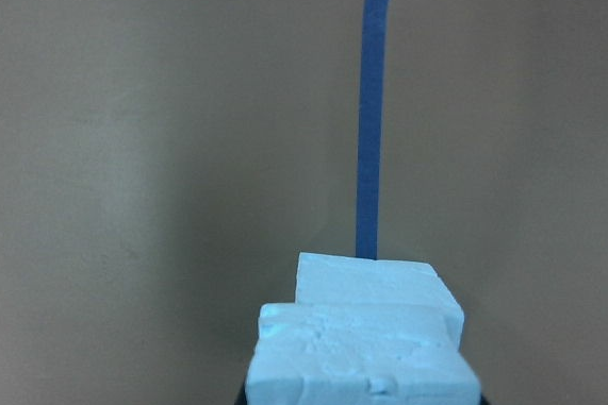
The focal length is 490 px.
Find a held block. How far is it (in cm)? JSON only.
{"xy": [363, 386], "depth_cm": 12.5}
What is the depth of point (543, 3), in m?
0.205
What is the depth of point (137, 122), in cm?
21.8
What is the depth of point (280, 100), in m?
0.215
